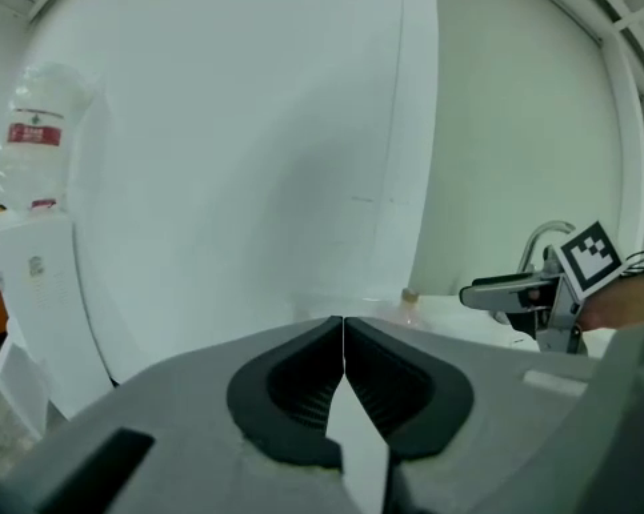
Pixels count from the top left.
I'm trying to tell which is farther from the camera, the spot at (327, 201) or the spot at (218, 304). Answer: The spot at (218, 304) lies farther out.
How far does the spot at (218, 304) sit from the spot at (330, 204) (mm)? Answer: It comes to 353mm.
The spot at (311, 176) is less than 200mm from camera, true? Answer: Nope.
Give the depth of the spot at (396, 109) relative to the camera. Measure in mm. Answer: Somewhere near 324mm.
Tell me the distance from the camera to the spot at (228, 63). Measure in mm. Answer: The depth is 316mm.
Give the depth of the spot at (330, 204) relative to the camera. Measure in mm. Answer: It's roughly 385mm from the lens.
What depth does the camera see the spot at (314, 247) at (mm)? Answer: Estimated at 410mm.
